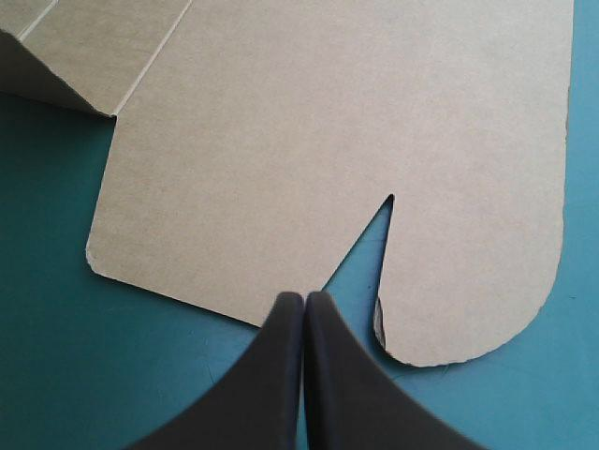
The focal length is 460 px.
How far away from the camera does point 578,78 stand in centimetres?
33.1

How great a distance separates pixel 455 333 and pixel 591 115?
18.8cm

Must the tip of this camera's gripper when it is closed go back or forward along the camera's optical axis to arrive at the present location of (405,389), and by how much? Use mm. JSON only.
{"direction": "forward", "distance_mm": 105}

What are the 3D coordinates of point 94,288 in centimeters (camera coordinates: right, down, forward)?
(-10.6, 4.4, 24.3)

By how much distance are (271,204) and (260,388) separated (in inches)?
7.74

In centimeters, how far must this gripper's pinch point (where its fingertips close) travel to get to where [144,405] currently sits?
13.6

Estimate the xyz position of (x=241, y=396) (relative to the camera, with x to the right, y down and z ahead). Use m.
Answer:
(-0.009, 0.030, 0.073)

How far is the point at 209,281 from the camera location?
0.247 m

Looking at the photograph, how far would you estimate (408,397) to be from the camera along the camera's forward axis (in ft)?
0.245

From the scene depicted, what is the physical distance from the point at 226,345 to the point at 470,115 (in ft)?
0.703

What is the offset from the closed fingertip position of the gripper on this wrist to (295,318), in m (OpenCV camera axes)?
(-0.002, -0.007, -0.021)

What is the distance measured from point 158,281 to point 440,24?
0.273 meters

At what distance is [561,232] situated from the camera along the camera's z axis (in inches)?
10.73

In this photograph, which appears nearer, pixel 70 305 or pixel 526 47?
pixel 70 305

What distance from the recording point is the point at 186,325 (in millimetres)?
236

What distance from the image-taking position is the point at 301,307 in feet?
0.352

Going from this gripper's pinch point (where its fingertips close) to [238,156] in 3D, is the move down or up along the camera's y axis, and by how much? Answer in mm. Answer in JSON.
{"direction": "up", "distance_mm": 61}

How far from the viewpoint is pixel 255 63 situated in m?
0.320

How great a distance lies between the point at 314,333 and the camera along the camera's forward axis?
0.096 meters

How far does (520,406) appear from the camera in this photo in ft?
0.746

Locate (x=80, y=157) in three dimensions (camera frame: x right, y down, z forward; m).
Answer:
(-0.130, -0.027, 0.278)

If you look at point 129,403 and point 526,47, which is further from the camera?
point 526,47

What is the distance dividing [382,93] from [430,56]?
53mm

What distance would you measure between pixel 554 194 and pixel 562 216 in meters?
0.015

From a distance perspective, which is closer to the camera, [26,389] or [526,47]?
[26,389]
